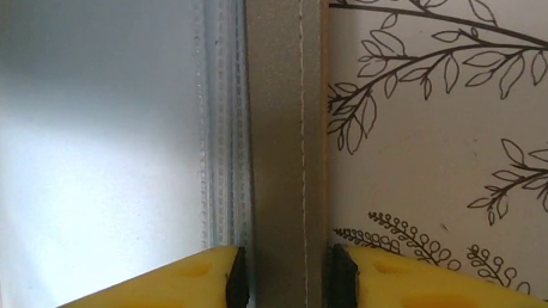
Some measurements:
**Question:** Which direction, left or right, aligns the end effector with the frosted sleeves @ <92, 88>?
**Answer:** left

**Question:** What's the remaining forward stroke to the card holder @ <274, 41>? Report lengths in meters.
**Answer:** 0.008 meters

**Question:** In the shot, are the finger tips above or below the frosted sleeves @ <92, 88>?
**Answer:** below

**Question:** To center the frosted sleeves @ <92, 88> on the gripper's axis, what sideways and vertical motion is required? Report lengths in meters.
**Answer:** left by 0.039 meters / up by 0.033 meters

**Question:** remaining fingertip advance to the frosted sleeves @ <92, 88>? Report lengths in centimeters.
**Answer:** 1.4 centimeters

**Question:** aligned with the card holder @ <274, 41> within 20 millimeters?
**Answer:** nope

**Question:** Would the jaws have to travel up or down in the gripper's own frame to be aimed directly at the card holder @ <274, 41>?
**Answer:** up

